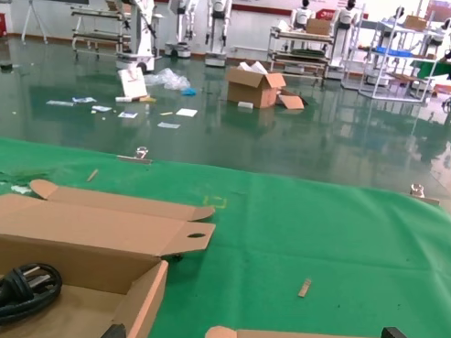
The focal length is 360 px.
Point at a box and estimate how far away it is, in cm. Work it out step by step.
Pixel: (250, 87)
Edge pixels: (229, 85), (277, 92)
Size in pixels = √((277 − 229)² + (92 − 85)²) = 49 px
Physical size ≈ 55.9 cm
Distance from the camera = focal length × physical size / size in pixels = 360 × 55.9 / 49 = 410.7 cm
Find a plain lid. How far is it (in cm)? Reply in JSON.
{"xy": [12, 215], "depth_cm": 45.4}
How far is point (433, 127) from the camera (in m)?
4.022
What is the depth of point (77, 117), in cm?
328.2
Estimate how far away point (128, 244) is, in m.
0.410
